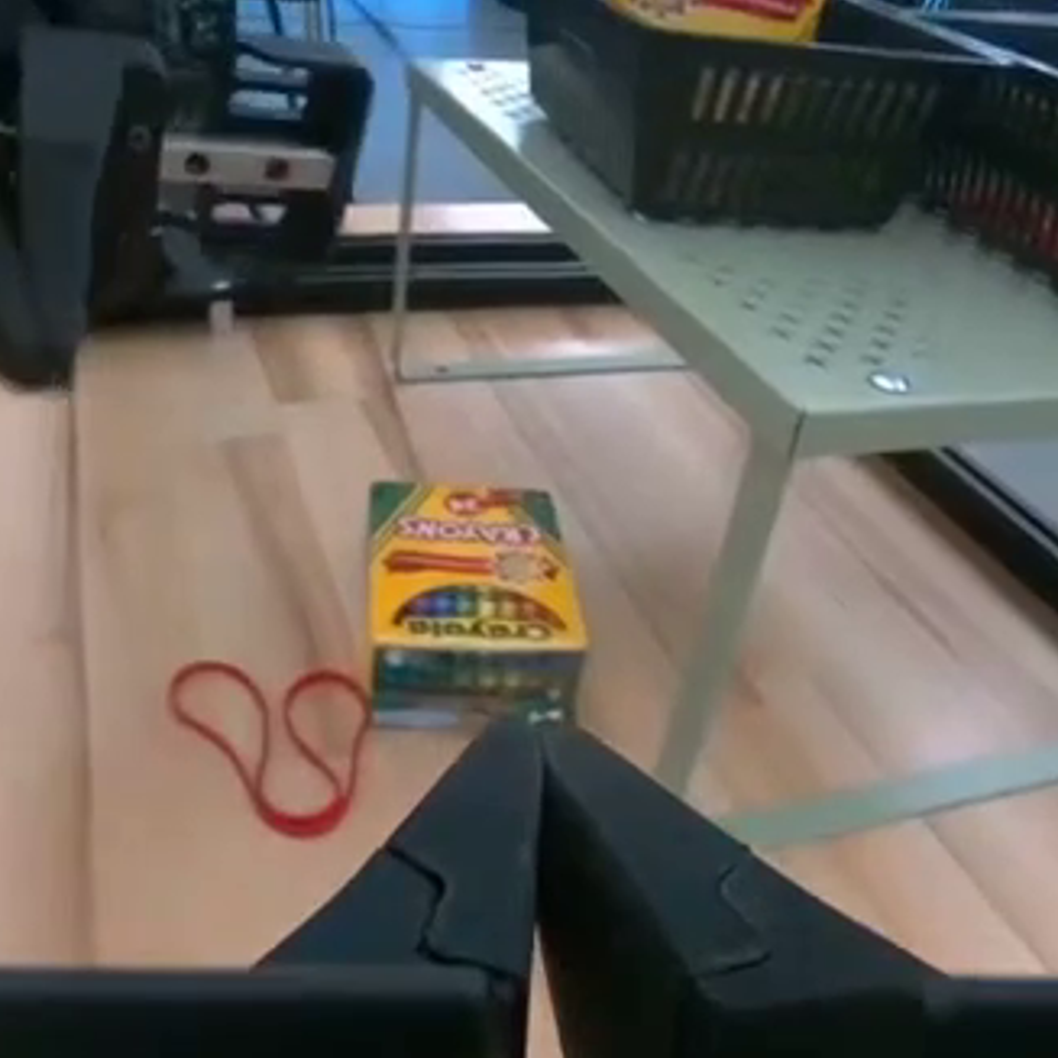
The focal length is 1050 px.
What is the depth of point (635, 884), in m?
0.069
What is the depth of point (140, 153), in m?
0.224
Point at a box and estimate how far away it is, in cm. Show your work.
Pixel: (473, 590)
Opposite edges: (370, 603), (577, 603)
Size in pixels = 577 - 370 = 207 px
Real size ~ 7.2 cm
Distance from the camera = focal length * real size / size in pixels = 1050 * 7.2 / 207 = 36.5 cm
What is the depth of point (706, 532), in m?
0.461
